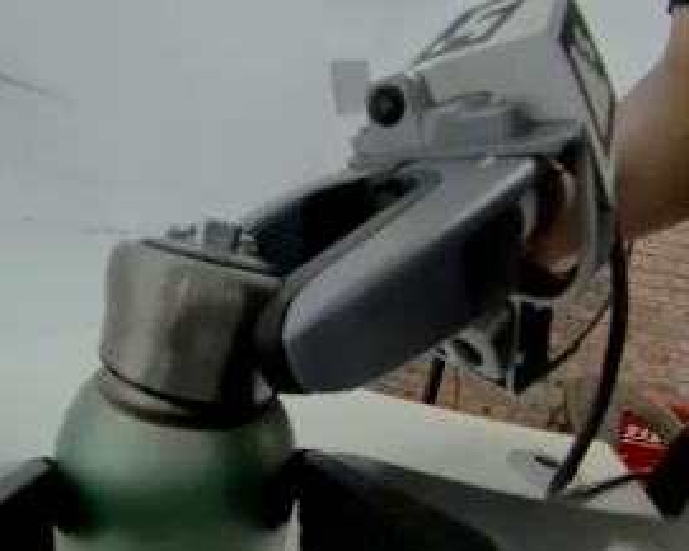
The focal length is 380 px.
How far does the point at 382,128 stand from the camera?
0.17 m

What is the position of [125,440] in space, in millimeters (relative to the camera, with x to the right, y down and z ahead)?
(-51, 43, 80)

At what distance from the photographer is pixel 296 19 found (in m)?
1.08

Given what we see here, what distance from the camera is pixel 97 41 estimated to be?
1.206 ft

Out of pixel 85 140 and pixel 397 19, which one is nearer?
pixel 85 140

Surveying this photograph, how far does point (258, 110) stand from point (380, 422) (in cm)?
77.3

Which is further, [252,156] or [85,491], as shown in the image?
[252,156]

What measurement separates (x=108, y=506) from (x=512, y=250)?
0.404 ft

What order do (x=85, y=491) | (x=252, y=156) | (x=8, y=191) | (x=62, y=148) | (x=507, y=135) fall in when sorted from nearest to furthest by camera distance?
(x=85, y=491)
(x=507, y=135)
(x=8, y=191)
(x=62, y=148)
(x=252, y=156)

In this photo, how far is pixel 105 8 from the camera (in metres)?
0.37

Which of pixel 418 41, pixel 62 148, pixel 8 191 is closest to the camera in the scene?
pixel 8 191

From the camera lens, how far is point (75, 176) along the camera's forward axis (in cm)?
36.5

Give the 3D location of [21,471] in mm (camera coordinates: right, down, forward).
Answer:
(-79, 55, 69)

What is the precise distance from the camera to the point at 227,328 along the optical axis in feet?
0.30

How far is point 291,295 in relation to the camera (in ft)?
0.27

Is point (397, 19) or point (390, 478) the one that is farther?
point (397, 19)

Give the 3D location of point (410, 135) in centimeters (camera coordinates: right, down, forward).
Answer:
(2.8, -5.5, 16.0)

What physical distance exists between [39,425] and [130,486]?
20.1 centimetres

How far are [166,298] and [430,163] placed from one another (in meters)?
0.11

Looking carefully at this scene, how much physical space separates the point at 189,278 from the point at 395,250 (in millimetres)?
46

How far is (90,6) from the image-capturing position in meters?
0.34

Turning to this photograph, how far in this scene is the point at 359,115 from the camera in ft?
5.36

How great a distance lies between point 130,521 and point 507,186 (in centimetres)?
12.8
